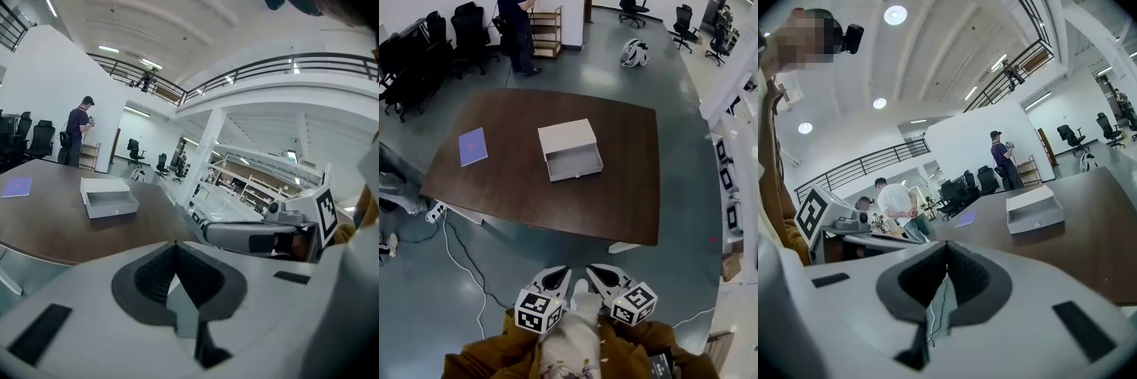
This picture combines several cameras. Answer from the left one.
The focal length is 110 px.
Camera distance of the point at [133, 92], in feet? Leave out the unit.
9.3
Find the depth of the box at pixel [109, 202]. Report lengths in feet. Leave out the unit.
1.6
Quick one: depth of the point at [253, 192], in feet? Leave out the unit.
22.0
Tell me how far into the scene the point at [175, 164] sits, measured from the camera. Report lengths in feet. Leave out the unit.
20.4
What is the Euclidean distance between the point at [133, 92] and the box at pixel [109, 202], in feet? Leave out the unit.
14.6
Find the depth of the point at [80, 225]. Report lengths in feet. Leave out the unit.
1.0
